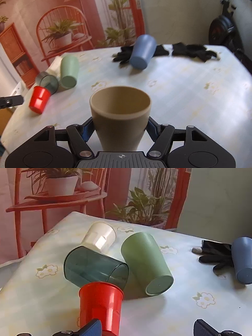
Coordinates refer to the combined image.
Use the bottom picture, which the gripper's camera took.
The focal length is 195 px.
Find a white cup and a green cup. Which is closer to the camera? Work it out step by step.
White cup: pixel (99, 235), depth ~ 36.2 cm
Green cup: pixel (148, 263), depth ~ 31.7 cm
Compare the depths: 31.7 < 36.2
Closer to the camera: green cup
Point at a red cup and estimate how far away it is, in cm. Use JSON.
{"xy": [101, 308], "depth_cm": 23.2}
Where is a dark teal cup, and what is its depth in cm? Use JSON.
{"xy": [94, 268], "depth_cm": 29.5}
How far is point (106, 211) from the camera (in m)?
0.886
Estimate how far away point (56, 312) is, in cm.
27.1
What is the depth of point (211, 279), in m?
0.399
